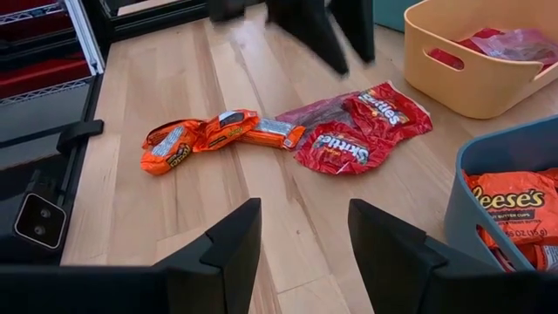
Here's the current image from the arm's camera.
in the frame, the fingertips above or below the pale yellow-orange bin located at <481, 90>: Below
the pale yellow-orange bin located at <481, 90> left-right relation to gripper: Right
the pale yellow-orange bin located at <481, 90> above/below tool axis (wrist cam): 23 millimetres up
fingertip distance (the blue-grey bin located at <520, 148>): 192 millimetres
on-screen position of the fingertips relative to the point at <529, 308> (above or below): Above
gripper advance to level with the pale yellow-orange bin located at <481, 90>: 177 millimetres
